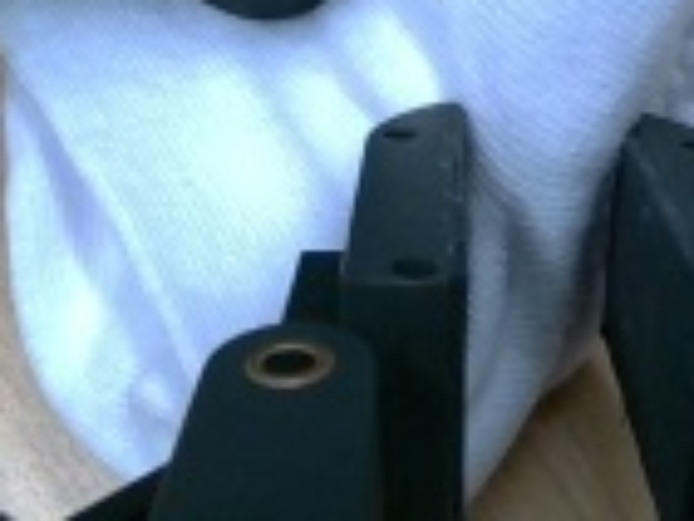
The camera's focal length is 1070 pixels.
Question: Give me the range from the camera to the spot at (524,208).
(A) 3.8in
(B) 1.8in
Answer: (A)

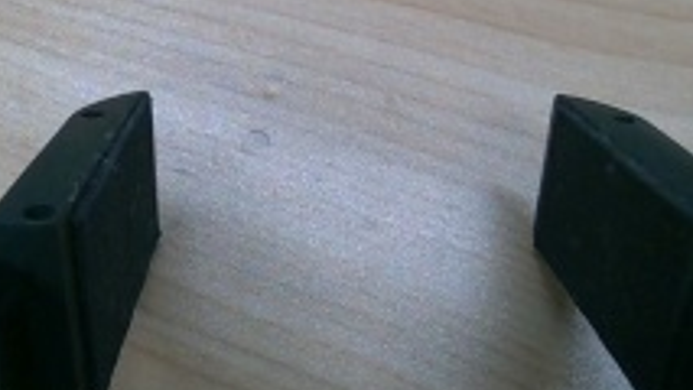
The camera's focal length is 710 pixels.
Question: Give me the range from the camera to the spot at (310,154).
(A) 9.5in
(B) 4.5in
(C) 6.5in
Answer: (B)

